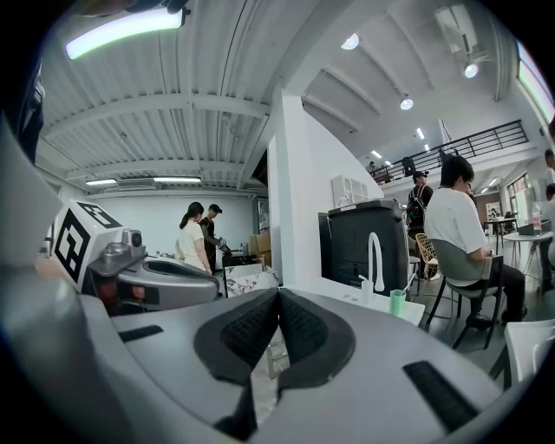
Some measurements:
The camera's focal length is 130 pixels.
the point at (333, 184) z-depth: 247 cm.
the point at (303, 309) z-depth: 7 cm.
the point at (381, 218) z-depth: 75 cm.
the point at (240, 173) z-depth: 312 cm.
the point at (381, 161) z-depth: 494 cm.
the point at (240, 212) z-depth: 390 cm.
